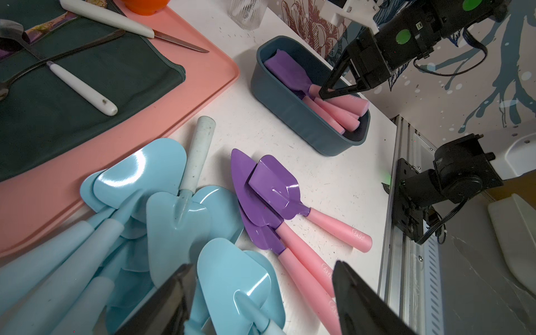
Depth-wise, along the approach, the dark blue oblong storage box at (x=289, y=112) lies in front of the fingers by 0.27 metres.
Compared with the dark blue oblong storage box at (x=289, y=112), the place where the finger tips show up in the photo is lower.
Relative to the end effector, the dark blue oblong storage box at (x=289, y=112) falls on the right.
